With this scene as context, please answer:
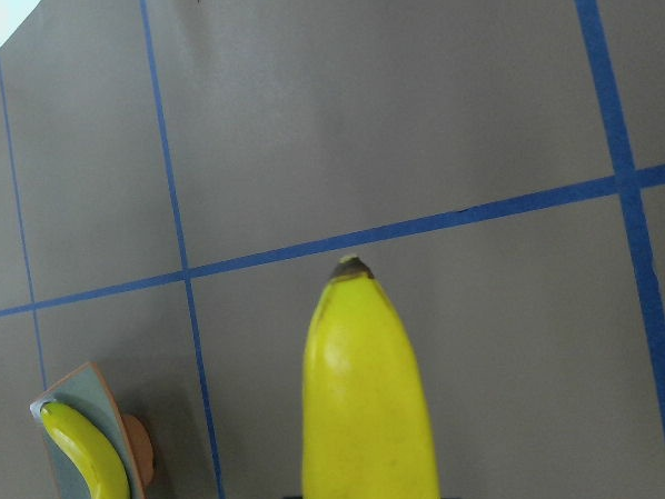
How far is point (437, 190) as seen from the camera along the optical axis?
1.116 ft

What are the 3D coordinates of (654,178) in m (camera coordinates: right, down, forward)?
(0.165, -0.037, 0.264)

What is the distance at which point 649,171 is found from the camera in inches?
10.42

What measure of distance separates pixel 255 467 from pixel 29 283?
1.676ft

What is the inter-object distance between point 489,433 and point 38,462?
78.0 cm

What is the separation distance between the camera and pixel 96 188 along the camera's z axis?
0.624 m

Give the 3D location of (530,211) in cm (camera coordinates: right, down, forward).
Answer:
(11.7, -2.2, 30.4)

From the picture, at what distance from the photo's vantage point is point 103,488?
1.755 feet

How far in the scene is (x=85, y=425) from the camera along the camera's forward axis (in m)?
0.559

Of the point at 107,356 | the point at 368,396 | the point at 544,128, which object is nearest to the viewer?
the point at 368,396

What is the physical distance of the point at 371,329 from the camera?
0.145 m

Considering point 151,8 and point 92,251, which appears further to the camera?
point 92,251

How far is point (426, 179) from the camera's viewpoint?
345 millimetres

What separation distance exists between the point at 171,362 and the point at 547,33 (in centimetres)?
46.3

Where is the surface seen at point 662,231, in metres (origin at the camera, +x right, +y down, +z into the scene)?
(0.169, -0.009, 0.264)

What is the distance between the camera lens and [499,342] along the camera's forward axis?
12.69 inches

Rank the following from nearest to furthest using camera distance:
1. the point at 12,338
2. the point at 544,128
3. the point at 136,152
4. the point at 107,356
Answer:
the point at 544,128 < the point at 136,152 < the point at 107,356 < the point at 12,338

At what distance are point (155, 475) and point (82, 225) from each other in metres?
0.319

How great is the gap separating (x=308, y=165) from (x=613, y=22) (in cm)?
22.3

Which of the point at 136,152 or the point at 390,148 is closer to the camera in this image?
the point at 390,148

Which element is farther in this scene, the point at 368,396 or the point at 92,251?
the point at 92,251

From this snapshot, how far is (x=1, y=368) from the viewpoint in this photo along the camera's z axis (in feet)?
2.901

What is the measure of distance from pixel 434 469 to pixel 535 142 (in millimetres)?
221
